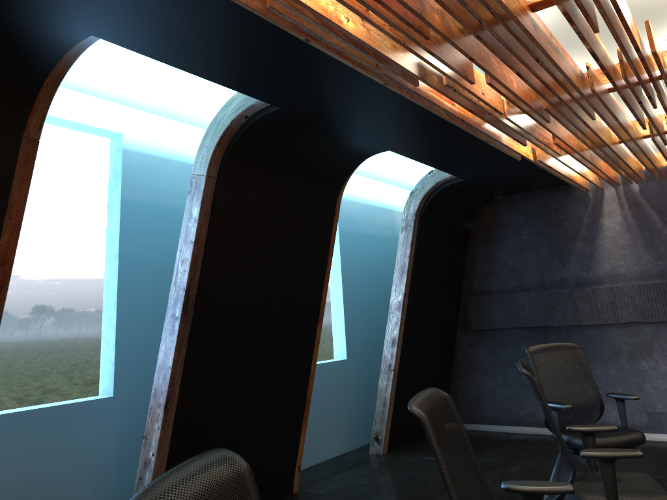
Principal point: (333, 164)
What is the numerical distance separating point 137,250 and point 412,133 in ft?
8.62

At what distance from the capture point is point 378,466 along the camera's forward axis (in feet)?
20.0

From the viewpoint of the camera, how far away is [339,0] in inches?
101

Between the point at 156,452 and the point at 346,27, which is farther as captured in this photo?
the point at 156,452

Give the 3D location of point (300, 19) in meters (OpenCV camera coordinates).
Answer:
(-0.16, -0.70, 2.76)

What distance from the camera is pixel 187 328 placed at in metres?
4.24

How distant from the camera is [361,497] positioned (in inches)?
200

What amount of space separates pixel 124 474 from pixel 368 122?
3410mm

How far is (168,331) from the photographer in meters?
4.24

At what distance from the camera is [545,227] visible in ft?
24.9

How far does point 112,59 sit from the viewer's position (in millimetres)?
4366

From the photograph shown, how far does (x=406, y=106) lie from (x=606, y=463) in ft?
8.23

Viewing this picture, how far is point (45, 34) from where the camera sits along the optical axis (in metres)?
2.91

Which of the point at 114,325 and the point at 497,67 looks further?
the point at 114,325

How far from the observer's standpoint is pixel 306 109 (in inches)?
164

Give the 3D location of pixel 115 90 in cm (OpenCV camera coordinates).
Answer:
(-188, -64, 492)

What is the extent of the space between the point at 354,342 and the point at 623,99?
4735 millimetres

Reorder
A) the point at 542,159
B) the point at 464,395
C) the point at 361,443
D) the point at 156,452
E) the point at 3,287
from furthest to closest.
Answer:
the point at 464,395
the point at 361,443
the point at 542,159
the point at 156,452
the point at 3,287

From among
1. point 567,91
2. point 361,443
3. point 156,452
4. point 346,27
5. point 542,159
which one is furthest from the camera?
point 361,443

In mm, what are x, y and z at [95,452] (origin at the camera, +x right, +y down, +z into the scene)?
(-1830, 2219, 4392)

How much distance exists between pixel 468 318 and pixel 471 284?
1.54 feet

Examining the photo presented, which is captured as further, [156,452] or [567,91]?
[156,452]

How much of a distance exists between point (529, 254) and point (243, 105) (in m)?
5.05
